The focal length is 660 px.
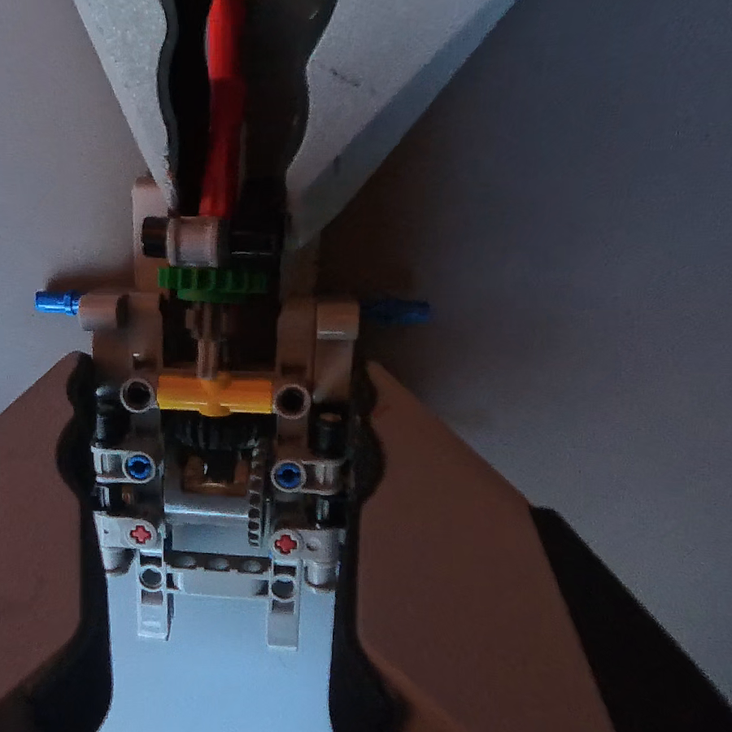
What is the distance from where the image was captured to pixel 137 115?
4.23 inches

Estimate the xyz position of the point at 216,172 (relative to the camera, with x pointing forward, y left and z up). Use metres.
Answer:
(0.122, 0.029, 0.035)

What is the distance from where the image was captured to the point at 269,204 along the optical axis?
0.13 meters

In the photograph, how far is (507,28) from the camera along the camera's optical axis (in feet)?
0.49

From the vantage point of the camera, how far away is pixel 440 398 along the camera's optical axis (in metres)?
0.17

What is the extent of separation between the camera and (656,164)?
0.16 m

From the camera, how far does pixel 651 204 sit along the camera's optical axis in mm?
164

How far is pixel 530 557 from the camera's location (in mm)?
88

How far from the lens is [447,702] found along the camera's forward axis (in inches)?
2.65

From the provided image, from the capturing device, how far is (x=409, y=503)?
94mm
